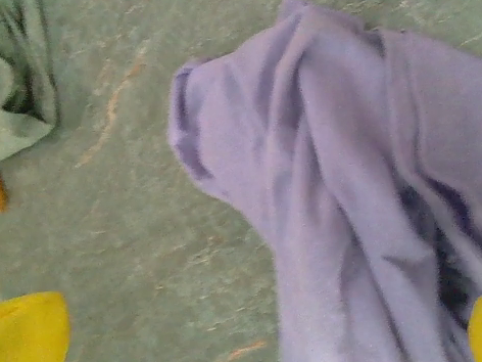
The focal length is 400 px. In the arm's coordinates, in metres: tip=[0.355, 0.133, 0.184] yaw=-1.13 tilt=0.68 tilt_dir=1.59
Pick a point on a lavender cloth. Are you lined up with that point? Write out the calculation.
Lavender cloth: at (412, 179)
Where the gripper would land if lowered straight down: (431, 190)
Error right in the image ≈ -0.010 m
Error up in the image ≈ 0.006 m
Image right, in the arm's axes = (cos(yaw), sin(yaw)) = (cos(-1.13), sin(-1.13)) = (0.427, -0.904)
Image up, in the arm's axes = (-sin(yaw), cos(yaw)) = (0.904, 0.427)
Move = error right × image right + error up × image up = -0.010 × (0.427, -0.904) + 0.006 × (0.904, 0.427) = (0.001, 0.012) m
Goal = tip + move = (0.355, 0.133) + (0.001, 0.012) = (0.356, 0.145) m
Length of the move = √(0.001² + 0.012²) = 0.012 m
Lined up (within 0.02 m)? 0.012 < 0.02, so yes
